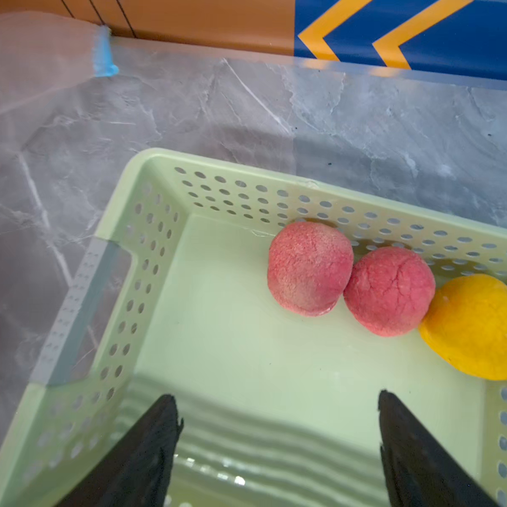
In the gripper frame, how far must I translate up or down so I'm aligned with the pale green basket at (117, 245) (m)?
-> 0.007 metres up
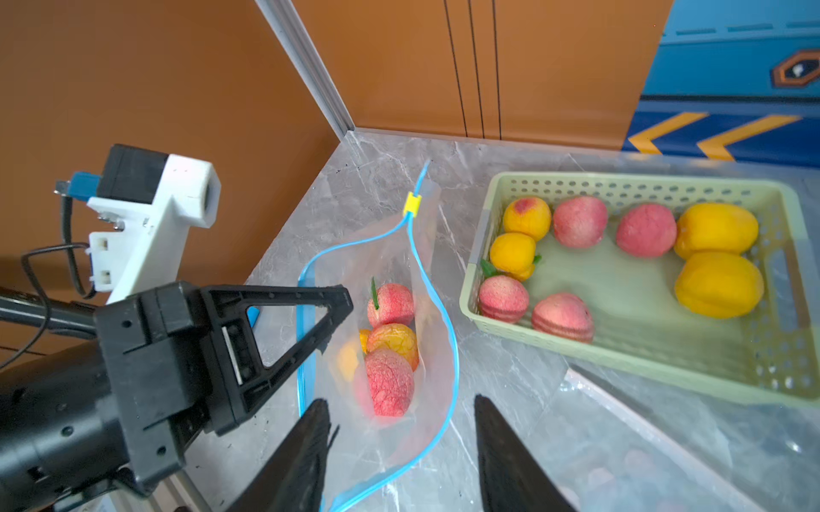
In the gripper frame, how far must I translate up or down so I'm aligned with the green basket at (622, 179) (m)?
-> 0.002 metres up
